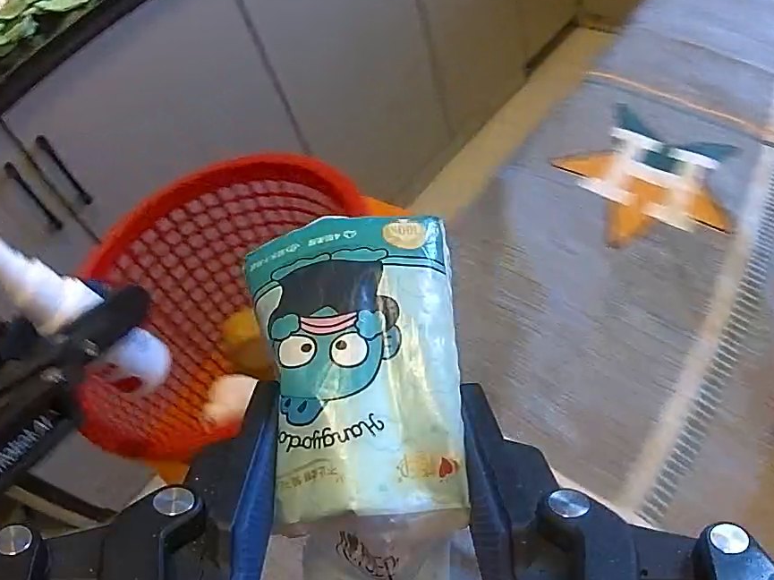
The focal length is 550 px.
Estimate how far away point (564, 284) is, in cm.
23.4
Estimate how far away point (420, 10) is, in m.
1.064
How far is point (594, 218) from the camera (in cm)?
25.3
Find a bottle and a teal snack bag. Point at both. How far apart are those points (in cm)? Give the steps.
Bottle: pixel (43, 296), depth: about 19.5 cm
Teal snack bag: pixel (352, 296), depth: about 11.7 cm
Difference in the image plane: about 12.8 cm
Depth difference = 19.5 - 11.7 = 7.8 cm
Distance = sqrt(difference in the image plane^2 + depth difference^2) = sqrt(12.8^2 + 7.8^2) = 15.0 cm
